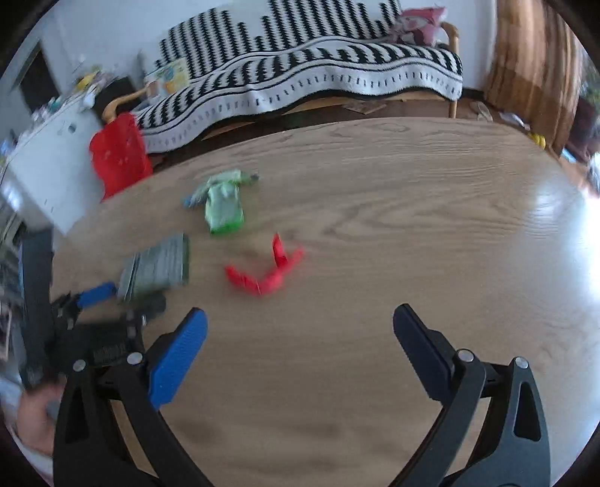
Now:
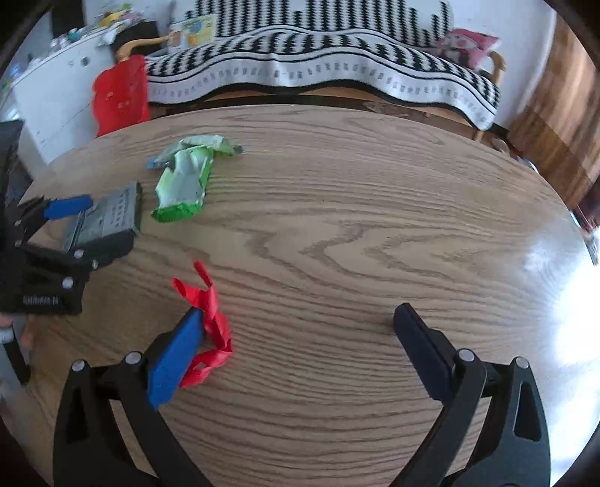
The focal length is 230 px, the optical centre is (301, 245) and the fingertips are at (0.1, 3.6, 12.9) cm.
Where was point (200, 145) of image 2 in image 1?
[226, 181]
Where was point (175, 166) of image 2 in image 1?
[210, 200]
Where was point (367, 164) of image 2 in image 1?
[354, 164]
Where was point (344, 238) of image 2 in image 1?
[352, 219]
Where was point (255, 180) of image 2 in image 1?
[275, 196]
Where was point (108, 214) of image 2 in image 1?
[161, 256]
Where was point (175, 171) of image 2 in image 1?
[212, 202]
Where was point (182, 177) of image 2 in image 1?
[218, 206]
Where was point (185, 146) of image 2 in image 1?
[213, 183]
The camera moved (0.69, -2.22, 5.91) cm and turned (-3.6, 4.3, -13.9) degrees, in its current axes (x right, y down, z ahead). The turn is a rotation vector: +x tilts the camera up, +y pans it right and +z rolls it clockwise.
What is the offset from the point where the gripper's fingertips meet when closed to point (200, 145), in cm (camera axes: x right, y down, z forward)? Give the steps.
In image 1: (226, 181)
Lens distortion: too large to triangulate
Depth ≈ 17.0 cm
Right of the camera ≈ -8.7 cm
Down from the camera ≈ -8.5 cm
From the fingertips = (right, down, depth) − fingertips = (-8.7, -8.5, 17.0) − (0.1, 3.6, 12.9) = (-8.8, -12.1, 4.1) cm
Between the fingers? no
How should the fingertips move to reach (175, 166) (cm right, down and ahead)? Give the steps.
In image 1: (210, 200)
Lens distortion: too large to triangulate
Depth ≈ 15.7 cm
Right of the camera ≈ -10.2 cm
Down from the camera ≈ -6.3 cm
From the fingertips = (right, down, depth) − fingertips = (-10.2, -6.3, 15.7) − (0.1, 3.6, 12.9) = (-10.3, -9.9, 2.8) cm
Between the fingers? no
